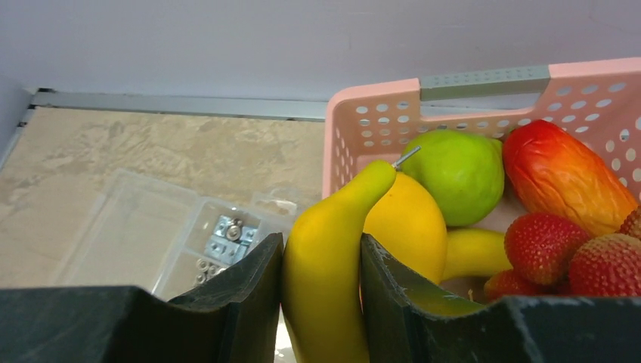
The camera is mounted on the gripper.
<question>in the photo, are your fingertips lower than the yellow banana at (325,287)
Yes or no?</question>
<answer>No.</answer>
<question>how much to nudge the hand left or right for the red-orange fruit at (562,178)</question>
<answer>0.153 m right.</answer>
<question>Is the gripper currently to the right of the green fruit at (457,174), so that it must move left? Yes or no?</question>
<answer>No.</answer>
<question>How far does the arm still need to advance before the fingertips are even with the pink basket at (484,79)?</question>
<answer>0.114 m.</answer>
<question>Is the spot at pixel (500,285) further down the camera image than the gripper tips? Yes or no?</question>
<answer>Yes.</answer>
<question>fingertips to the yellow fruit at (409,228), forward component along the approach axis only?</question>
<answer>0.026 m.</answer>
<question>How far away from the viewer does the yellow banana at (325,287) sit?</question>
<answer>0.117 m.</answer>
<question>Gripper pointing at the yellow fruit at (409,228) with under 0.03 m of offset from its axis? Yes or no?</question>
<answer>No.</answer>
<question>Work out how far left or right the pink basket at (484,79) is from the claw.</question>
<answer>0.105 m right.</answer>
